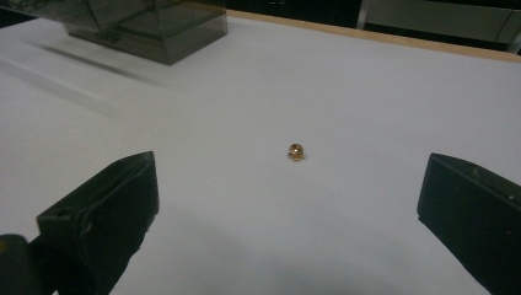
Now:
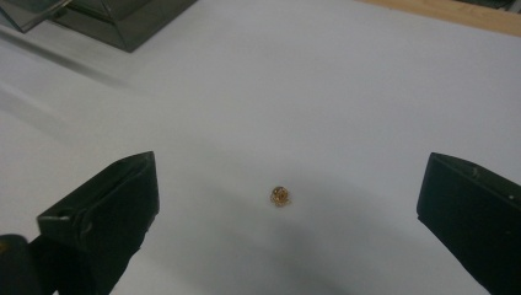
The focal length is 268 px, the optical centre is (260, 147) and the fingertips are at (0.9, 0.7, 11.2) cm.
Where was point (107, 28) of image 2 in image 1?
[153, 48]
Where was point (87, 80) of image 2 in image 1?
[134, 82]
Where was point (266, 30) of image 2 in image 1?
[281, 55]
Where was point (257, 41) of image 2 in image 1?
[274, 61]
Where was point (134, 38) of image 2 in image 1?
[174, 54]
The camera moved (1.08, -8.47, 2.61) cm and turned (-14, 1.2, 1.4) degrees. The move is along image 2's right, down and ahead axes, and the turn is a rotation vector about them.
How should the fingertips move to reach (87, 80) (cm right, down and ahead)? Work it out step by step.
Match in image 1: (134, 82)
Lens distortion: small
Without the rotation = (134, 82) rotated by (14, -1.2, -1.4) degrees = (112, 9)
Shift in y = 9 − 80 = -71 px
Pixels from centre = 9 − 147 = -138 px
Depth = (focal length × move down − pixels from centre × move ahead) / shift = (268 × (-8.47) − (-138) × 2.61) / (-71) = (-2269.96 − (-360.18)) / (-71) = -1909.78 / (-71) = 26.9 cm
Right of the camera ≈ -17.5 cm
Down from the camera ≈ -6.8 cm
Offset = (right, down, depth) − fingertips = (-17.5, -6.8, 26.9) − (0.9, 0.7, 11.2) = (-18.4, -7.5, 15.7) cm
Between the fingers? no
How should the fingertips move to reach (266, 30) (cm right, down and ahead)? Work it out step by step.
Match in image 1: (281, 55)
Lens distortion: small
Without the rotation = (281, 55) rotated by (14, -1.2, -1.4) degrees = (274, -27)
Shift in y = -27 − 30 = -57 px
Pixels from centre = -27 − 147 = -174 px
Depth = (focal length × move down − pixels from centre × move ahead) / shift = (268 × (-8.47) − (-174) × 2.61) / (-57) = (-2269.96 − (-454.14)) / (-57) = -1815.82 / (-57) = 31.9 cm
Right of the camera = (x − centre x) × depth / focal length = (266 − 260) × 31.9 / 268 = 0.7 cm
Down from the camera = (y − centre y) × depth / focal length = (30 − 147) × 31.9 / 268 = -13.9 cm
Offset = (right, down, depth) − fingertips = (0.7, -13.9, 31.9) − (0.9, 0.7, 11.2) = (-0.2, -14.6, 20.7) cm
Between the fingers? no
